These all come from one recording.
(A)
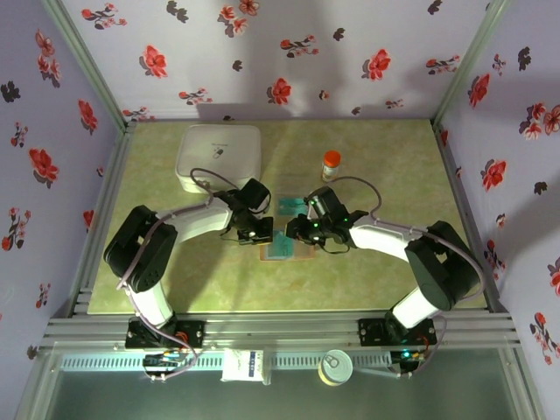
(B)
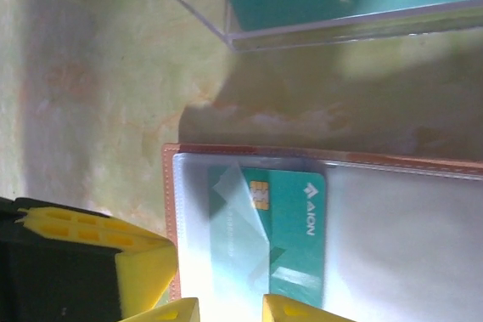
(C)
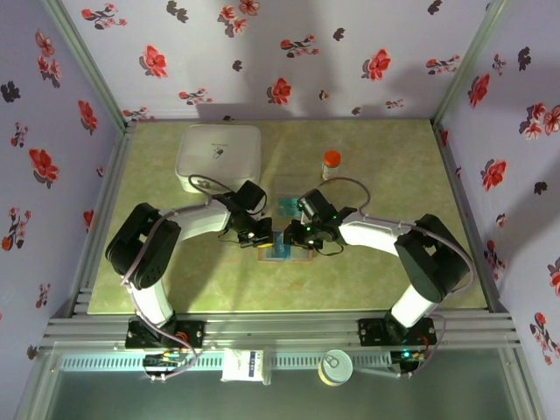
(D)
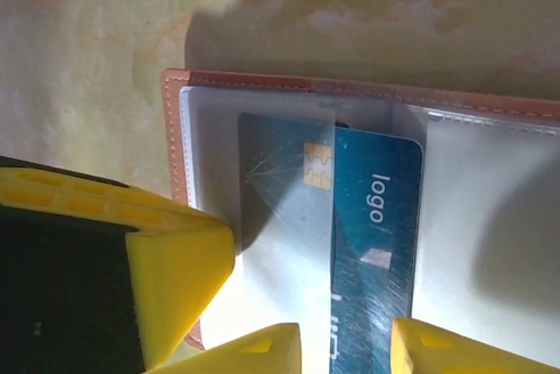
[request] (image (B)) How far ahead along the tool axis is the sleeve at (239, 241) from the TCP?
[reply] roughly 5.5 cm
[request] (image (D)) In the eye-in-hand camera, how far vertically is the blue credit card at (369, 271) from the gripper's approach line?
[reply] up: 0.3 cm
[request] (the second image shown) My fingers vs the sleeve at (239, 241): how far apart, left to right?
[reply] right: 0.5 cm
